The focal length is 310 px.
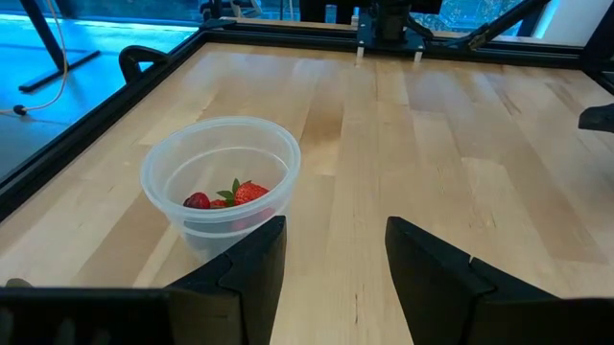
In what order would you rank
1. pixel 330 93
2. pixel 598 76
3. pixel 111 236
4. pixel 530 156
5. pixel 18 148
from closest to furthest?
pixel 111 236
pixel 530 156
pixel 330 93
pixel 598 76
pixel 18 148

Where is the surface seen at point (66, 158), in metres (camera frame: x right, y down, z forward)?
(-0.263, -0.018, 0.332)

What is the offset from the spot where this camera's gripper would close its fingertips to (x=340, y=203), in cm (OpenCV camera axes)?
(1.9, 0.8, 19.4)

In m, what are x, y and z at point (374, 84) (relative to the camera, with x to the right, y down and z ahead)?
(0.105, -0.148, 0.505)

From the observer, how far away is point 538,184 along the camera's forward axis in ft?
1.09

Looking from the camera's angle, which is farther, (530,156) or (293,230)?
(530,156)

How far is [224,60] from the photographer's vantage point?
0.56m

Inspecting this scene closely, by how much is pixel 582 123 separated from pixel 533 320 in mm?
369

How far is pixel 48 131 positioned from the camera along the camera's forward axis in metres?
1.71

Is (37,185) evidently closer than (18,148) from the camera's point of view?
Yes

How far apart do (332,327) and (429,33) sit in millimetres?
588

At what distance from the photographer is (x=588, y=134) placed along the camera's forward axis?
1.354ft

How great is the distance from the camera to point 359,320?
0.719 ft

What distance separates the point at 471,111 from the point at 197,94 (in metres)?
0.41

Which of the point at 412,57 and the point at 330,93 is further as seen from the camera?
the point at 412,57

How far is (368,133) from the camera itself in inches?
15.64

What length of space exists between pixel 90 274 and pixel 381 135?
0.33 metres

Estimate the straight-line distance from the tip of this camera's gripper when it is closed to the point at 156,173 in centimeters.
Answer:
16.1

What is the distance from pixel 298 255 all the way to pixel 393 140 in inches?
8.06

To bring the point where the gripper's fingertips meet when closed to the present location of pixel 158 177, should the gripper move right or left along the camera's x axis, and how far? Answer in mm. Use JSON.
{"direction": "left", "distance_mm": 117}

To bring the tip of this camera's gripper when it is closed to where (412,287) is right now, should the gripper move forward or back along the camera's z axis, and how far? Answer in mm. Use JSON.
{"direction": "back", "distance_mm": 26}

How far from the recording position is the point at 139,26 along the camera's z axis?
3075 mm

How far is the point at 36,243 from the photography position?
25.7 centimetres

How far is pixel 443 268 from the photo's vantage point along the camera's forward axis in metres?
0.07

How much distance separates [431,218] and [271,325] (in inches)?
9.58

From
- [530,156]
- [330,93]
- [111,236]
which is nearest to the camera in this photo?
[111,236]

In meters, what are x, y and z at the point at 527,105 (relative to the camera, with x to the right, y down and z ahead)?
(0.331, -0.106, 0.468)
